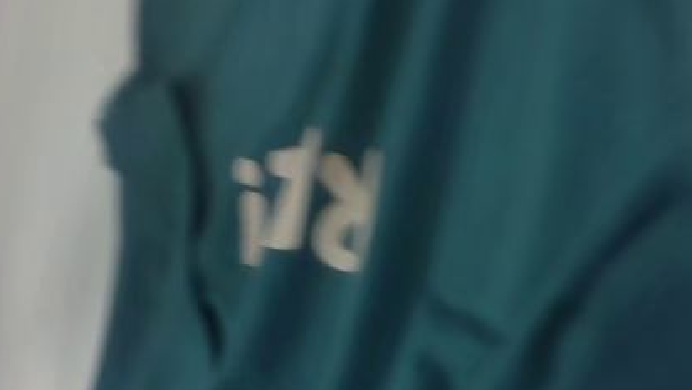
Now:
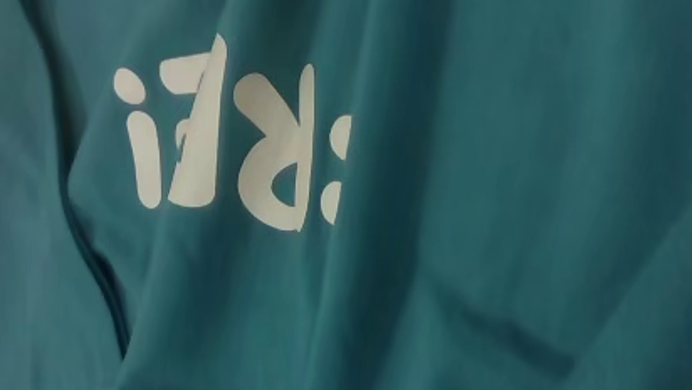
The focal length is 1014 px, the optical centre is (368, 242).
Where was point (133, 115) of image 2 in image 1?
[243, 192]
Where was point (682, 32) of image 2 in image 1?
[593, 107]
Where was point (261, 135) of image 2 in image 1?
[336, 201]
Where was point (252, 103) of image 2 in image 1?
[332, 176]
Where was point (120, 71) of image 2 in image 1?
[237, 159]
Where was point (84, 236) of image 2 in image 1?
[199, 291]
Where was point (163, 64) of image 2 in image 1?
[271, 153]
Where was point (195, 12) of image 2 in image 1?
[299, 116]
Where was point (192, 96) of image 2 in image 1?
[290, 177]
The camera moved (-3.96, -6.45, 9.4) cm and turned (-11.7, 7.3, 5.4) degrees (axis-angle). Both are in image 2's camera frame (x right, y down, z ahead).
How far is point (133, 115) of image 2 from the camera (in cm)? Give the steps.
Match in image 1: (243, 192)
Lens distortion: small
Corrected for the turn = (243, 192) rotated by (11.7, -7.3, -5.4) degrees = (88, -5)
Parallax in y = -5 - 115 = -120 px
Pixels from centre = -5 - 242 = -247 px
Depth = (focal length * move down - pixels from centre * move ahead) / parallax = (1014 * (-6.45) - (-247) * 9.4) / (-120) = (-6540.3 - (-2321.8)) / (-120) = -4218.5 / (-120) = 35.2 cm
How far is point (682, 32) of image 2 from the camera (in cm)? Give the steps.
Match in image 1: (593, 107)
Lens distortion: small
Corrected for the turn = (593, 107) rotated by (11.7, -7.3, -5.4) degrees = (444, -123)
Parallax in x = 444 - 682 = -238 px
Pixels from centre = 444 - 368 = 76 px
Depth = (focal length * move right - pixels from centre * move ahead) / parallax = (1014 * (-3.96) - 76 * 9.4) / (-238) = (-4015.44 - 714.4) / (-238) = -4729.84 / (-238) = 19.9 cm
